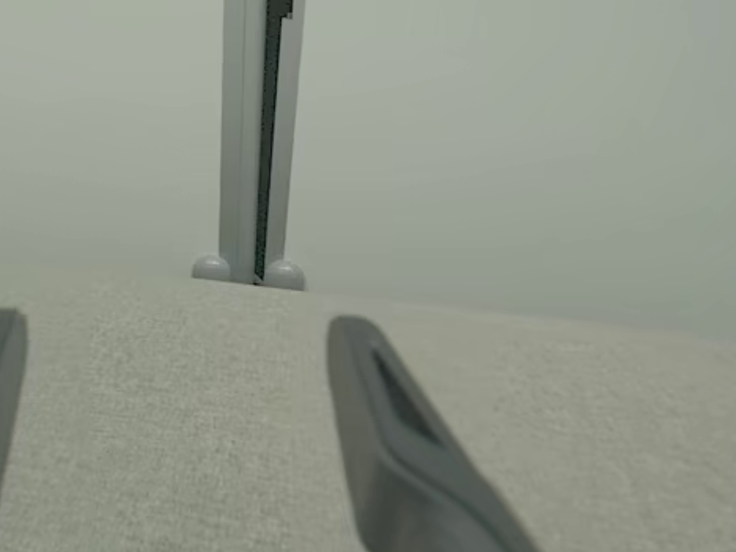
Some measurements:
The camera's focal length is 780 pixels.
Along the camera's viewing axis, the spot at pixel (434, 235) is 733 mm out.
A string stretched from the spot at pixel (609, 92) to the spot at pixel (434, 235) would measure 180 mm.
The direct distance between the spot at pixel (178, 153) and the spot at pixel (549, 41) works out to 322 mm.
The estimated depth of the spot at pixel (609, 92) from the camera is 670 mm.
